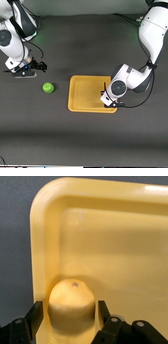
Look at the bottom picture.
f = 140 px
Prompt: Are the gripper fingertips closer than 77 millimeters to the flat orange-yellow plastic tray at (113, 228)? True or false?
Response: False.

Prompt: How far should you strafe to line up with the smooth yellow-tan oval potato at (71, 300)?
Response: 3 millimeters to the right.

Prompt: What distance is the smooth yellow-tan oval potato at (71, 300) from the camera at?
Response: Approx. 140 millimeters.

Prompt: In the picture from the camera on the wrist, what's the up/down difference between the smooth yellow-tan oval potato at (71, 300) and the gripper's direction line?
Response: 24 millimeters up.

